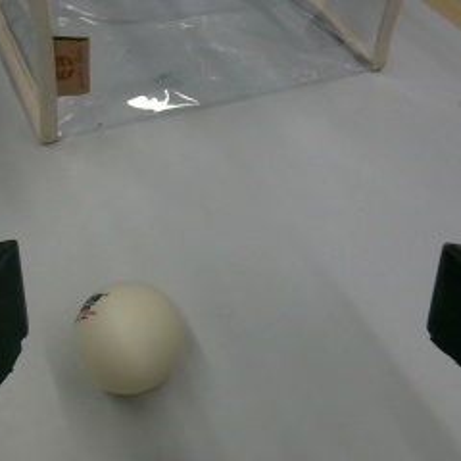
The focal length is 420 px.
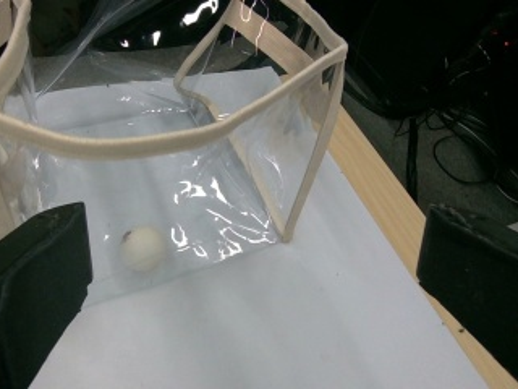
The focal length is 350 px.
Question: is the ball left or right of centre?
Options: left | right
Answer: left

